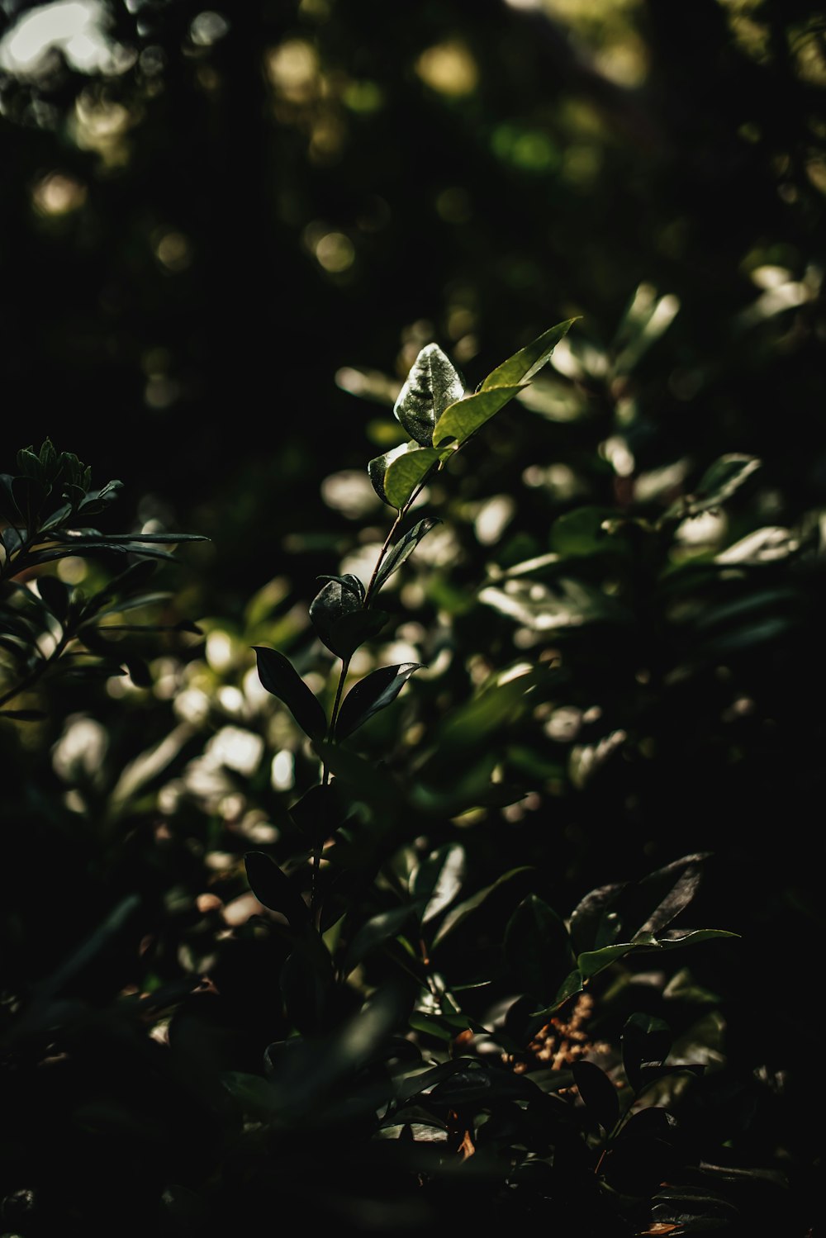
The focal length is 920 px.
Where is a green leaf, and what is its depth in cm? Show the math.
Pixel: (538, 948)
Endpoints: (529, 894), (546, 1004)
Span in pixels = √((546 - 529)² + (1004 - 894)²) = 111 px
Actual span ≈ 4.0 cm
Distance = focal length · actual span / span in pixels = 920 · 4.0 / 111 = 33.2 cm
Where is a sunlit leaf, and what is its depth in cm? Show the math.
Pixel: (427, 394)
Endpoints: (412, 437), (439, 348)
Span in pixels = √((439 - 412)² + (437 - 348)²) = 93 px
Actual span ≈ 3.1 cm
Distance = focal length · actual span / span in pixels = 920 · 3.1 / 93 = 30.7 cm
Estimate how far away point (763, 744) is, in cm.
43.6
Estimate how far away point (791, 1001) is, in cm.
37.1
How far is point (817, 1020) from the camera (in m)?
0.363
